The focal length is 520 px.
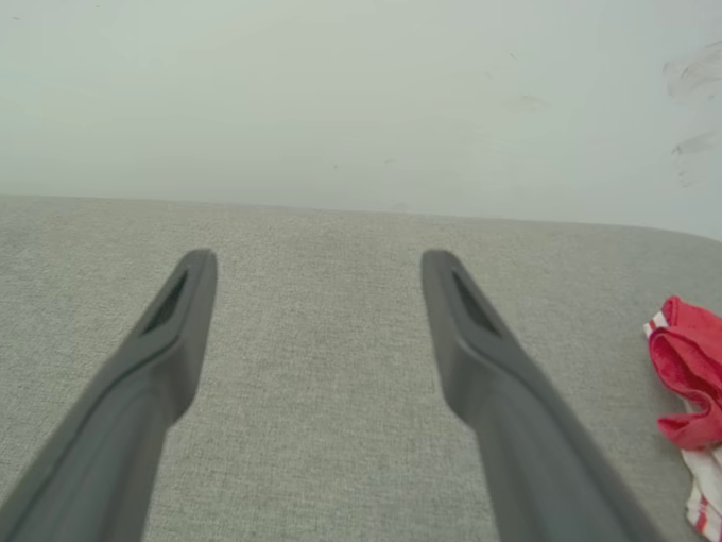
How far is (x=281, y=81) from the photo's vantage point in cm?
64.0

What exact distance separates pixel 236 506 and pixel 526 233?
0.361 m

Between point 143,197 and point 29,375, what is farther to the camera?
point 143,197

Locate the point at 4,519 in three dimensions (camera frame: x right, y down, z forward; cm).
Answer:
(-4.0, 2.8, 5.6)

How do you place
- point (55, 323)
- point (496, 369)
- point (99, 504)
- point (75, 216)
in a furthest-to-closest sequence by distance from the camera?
point (75, 216), point (55, 323), point (496, 369), point (99, 504)

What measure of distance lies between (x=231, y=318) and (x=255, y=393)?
0.072m

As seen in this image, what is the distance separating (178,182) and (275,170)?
0.146 m

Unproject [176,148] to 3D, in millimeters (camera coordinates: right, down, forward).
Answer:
(-257, -171, 697)

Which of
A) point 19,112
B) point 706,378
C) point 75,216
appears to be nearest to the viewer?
point 706,378

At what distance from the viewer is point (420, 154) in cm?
68.6

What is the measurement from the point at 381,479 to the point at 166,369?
21.7 centimetres

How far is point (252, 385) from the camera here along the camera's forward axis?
1.028 ft

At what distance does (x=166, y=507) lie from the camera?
25.2 cm

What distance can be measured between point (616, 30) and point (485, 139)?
0.602 ft

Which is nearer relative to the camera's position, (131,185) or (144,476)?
(144,476)

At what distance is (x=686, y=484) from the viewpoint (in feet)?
0.931

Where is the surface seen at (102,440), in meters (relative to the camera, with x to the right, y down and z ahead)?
(-0.033, 0.022, 0.065)

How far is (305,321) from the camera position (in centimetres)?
36.3

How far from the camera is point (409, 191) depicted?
28.24 inches

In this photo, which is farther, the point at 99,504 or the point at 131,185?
the point at 131,185

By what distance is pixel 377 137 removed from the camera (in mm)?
675

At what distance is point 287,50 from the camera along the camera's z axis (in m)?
0.619

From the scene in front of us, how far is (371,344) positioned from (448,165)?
408 mm
